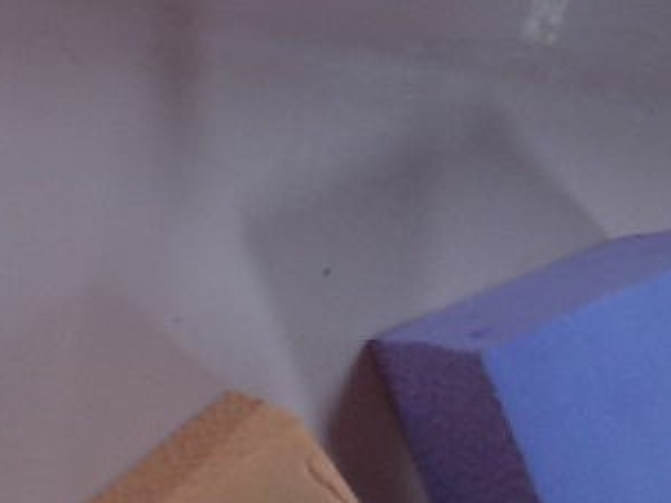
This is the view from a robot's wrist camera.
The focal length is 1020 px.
<question>From the camera, how far is the spot at (301, 208), in cm?</question>
<answer>21.0 centimetres.</answer>
<question>camera to the spot at (625, 188) distance pls
Measure in cm.</question>
<answer>22.8 centimetres.</answer>
<question>What depth would a depth sensor at the camera report for the spot at (248, 16), in cm?</question>
<answer>21.1 centimetres.</answer>
<question>how far apart the spot at (367, 400) and the spot at (146, 459)
Measure in cm.</question>
<answer>4.6 centimetres.</answer>
<question>Distance of the spot at (27, 120) from camera < 50 centimetres? (yes/no)</question>
<answer>Yes.</answer>
<question>How far away from the viewer does the spot at (367, 400) sit, in cm?</question>
<answer>21.0 centimetres.</answer>
<question>How far back from the lens is the spot at (146, 459), in cm?</question>
<answer>19.4 centimetres.</answer>
<question>Give the 3D distance separating the spot at (25, 93) and the spot at (625, 188). Measure in cm.</question>
<answer>12.7 centimetres.</answer>
